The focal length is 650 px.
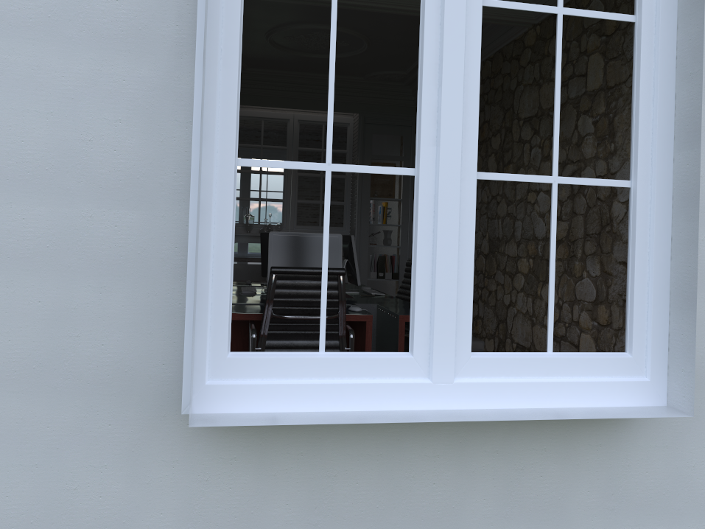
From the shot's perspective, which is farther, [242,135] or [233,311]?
[242,135]

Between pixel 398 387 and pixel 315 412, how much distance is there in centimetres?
26

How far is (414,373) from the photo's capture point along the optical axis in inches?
78.5

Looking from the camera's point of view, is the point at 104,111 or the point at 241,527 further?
the point at 241,527

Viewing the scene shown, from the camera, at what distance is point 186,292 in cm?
198

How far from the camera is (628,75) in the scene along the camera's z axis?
3.49 meters

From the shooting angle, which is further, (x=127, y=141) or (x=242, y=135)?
(x=242, y=135)

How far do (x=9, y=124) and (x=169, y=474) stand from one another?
1128 millimetres

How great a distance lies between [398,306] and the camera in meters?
4.48

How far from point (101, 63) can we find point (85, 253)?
1.84ft

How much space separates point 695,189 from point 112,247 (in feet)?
5.86

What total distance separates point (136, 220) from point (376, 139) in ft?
27.2

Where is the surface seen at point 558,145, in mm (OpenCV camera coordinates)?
(661, -382, 2071)

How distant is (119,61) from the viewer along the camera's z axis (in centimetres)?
191

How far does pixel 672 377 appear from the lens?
211 cm

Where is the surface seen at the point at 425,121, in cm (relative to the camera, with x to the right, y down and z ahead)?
(22, -43, 197)

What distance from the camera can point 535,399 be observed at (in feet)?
6.74

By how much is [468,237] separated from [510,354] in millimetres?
393

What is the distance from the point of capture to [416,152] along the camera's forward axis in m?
1.98

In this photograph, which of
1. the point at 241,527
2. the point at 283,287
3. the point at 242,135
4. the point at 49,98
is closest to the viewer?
the point at 49,98

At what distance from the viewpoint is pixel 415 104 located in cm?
759

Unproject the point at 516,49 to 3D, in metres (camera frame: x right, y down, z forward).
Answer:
(1.26, -1.66, 4.94)

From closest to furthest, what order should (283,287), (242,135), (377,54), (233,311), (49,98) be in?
1. (49,98)
2. (283,287)
3. (233,311)
4. (377,54)
5. (242,135)
